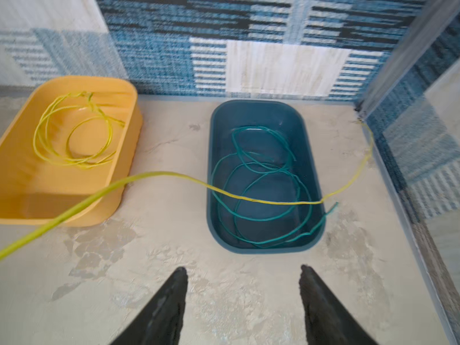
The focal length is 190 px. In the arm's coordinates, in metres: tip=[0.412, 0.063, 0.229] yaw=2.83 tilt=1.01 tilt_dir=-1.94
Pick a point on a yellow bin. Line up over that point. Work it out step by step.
Yellow bin: pixel (23, 189)
Going straight down, the gripper lands at: (229, 290)
Offset right in the image ≈ -0.317 m
Offset up in the image ≈ 0.127 m
Image right, in the arm's axes = (cos(yaw), sin(yaw)) = (cos(2.83), sin(2.83)) = (-0.952, 0.307)
Image up, in the arm's axes = (-sin(yaw), cos(yaw)) = (-0.307, -0.952)
Move = offset right × image right + offset up × image up = -0.317 × (-0.952, 0.307) + 0.127 × (-0.307, -0.952) = (0.263, -0.218) m
Goal = tip + move = (0.412, 0.063) + (0.263, -0.218) = (0.675, -0.155) m
Length of the move = √(0.263² + (-0.218)²) = 0.342 m
Lined up before moving (within 0.02 m)? 0.342 ≥ 0.02, so no
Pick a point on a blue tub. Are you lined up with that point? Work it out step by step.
Blue tub: pixel (236, 114)
Going straight down, the gripper lands at: (229, 290)
Offset right in the image ≈ 0.004 m
Offset up in the image ≈ 0.268 m
Image right, in the arm's axes = (cos(yaw), sin(yaw)) = (cos(2.83), sin(2.83)) = (-0.952, 0.307)
Image up, in the arm's axes = (-sin(yaw), cos(yaw)) = (-0.307, -0.952)
Move = offset right × image right + offset up × image up = 0.004 × (-0.952, 0.307) + 0.268 × (-0.307, -0.952) = (-0.086, -0.254) m
Goal = tip + move = (0.412, 0.063) + (-0.086, -0.254) = (0.326, -0.191) m
Length of the move = √((-0.086)² + (-0.254)²) = 0.268 m
Lined up (within 0.02 m)? 0.268 ≥ 0.02, so no
